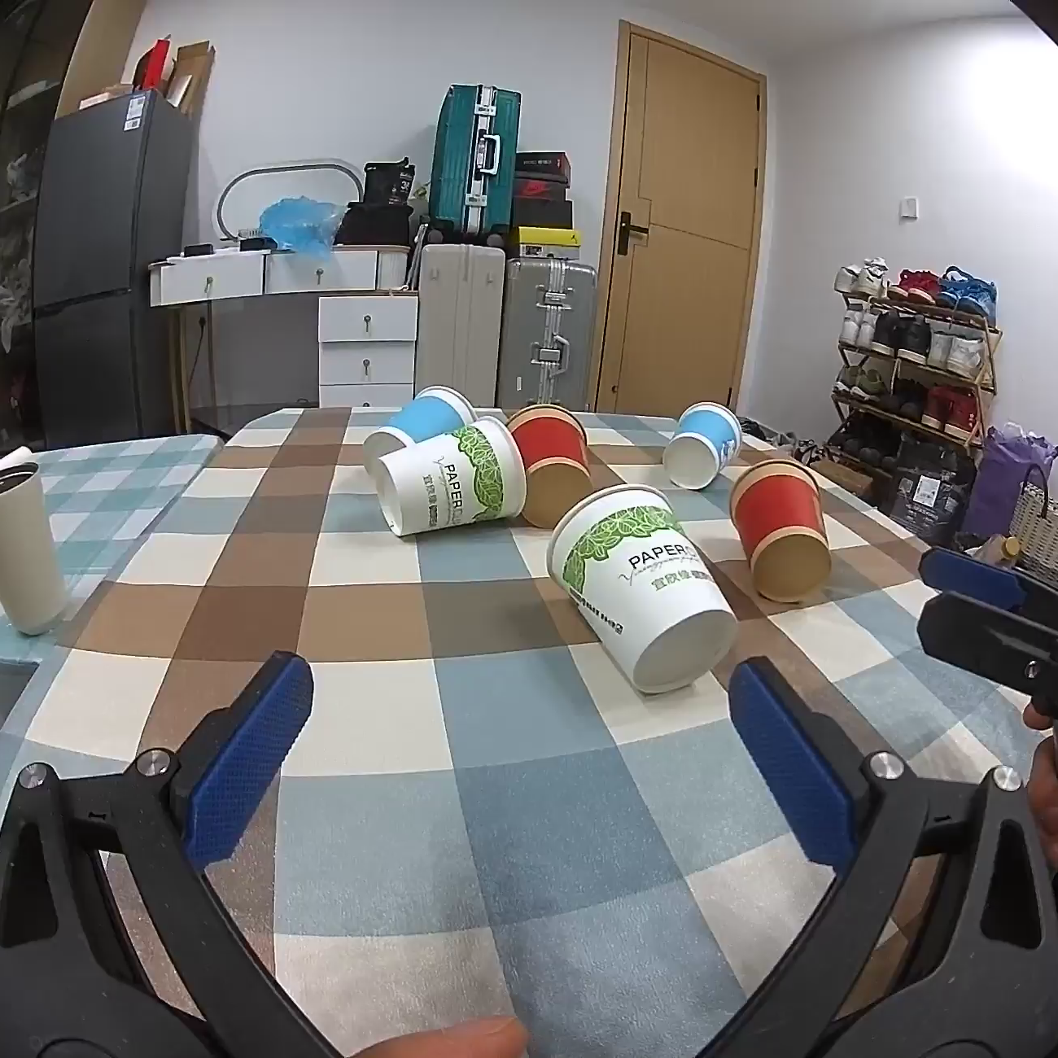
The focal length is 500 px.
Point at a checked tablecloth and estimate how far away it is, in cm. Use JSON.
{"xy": [369, 732], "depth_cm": 18.7}
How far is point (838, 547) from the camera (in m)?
0.37
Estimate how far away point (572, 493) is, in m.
0.35
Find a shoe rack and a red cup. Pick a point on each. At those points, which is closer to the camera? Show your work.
Shoe rack: at (915, 358), depth ≈ 137.5 cm
Red cup: at (552, 468), depth ≈ 34.3 cm
Comparison: 34.3 < 137.5
Closer: red cup
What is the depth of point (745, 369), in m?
2.78
